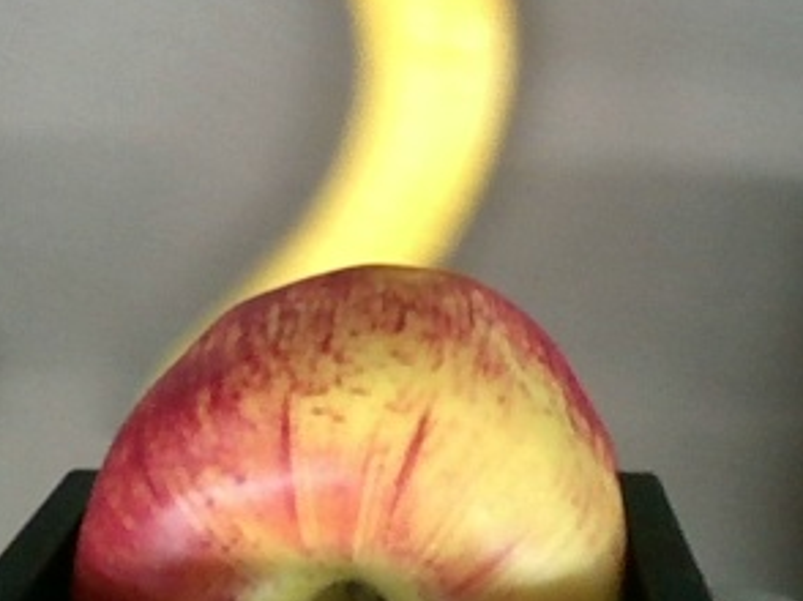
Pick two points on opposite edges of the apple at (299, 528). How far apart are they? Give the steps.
True span ~ 6.6 cm
Endpoints: (80, 528), (621, 528)
Span in the image = 621 - 80 = 541 px
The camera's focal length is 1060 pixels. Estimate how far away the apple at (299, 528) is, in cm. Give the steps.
Distance = focal length * true span / span in the image = 1060 * 6.6 / 541 = 12.9 cm
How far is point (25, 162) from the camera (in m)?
0.31
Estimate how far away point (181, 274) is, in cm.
31.8
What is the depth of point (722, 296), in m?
0.32
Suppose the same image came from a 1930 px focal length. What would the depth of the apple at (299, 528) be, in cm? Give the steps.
Distance = focal length * true span / span in the image = 1930 * 6.6 / 541 = 23.5 cm
